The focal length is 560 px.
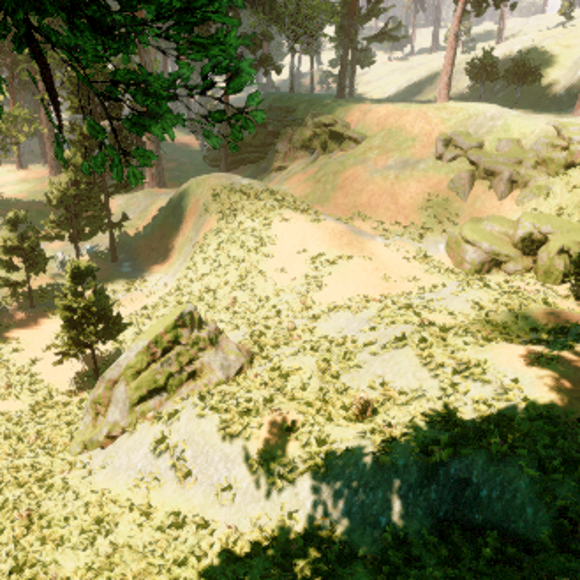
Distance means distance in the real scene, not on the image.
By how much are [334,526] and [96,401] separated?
32.1 ft

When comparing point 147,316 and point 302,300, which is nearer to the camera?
point 302,300

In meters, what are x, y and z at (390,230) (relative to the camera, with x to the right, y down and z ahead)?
(6.33, -3.93, 36.19)

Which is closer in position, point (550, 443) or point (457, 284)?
point (550, 443)

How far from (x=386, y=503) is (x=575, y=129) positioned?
96.2 ft

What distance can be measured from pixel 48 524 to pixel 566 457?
514 inches

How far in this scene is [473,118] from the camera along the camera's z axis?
3967 cm

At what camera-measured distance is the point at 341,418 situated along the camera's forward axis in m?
15.8

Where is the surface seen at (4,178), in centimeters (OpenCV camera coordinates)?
(-3152, -1234, 5991)

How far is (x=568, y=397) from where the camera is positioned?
565 inches

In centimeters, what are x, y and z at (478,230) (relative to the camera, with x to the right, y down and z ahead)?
(1093, -361, 3342)

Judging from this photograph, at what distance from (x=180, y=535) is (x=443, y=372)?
8.23m

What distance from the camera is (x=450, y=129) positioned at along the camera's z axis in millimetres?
40006

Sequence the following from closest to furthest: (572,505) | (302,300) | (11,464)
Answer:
1. (572,505)
2. (11,464)
3. (302,300)

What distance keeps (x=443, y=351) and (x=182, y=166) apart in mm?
53281

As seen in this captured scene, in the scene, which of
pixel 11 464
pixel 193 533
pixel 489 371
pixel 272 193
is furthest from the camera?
pixel 272 193

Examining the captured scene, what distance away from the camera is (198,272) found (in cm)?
3470

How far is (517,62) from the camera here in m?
51.8

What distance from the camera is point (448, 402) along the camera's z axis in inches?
610

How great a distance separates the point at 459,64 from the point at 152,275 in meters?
49.9

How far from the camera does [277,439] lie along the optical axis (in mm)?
15436

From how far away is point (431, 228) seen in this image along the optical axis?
3652cm
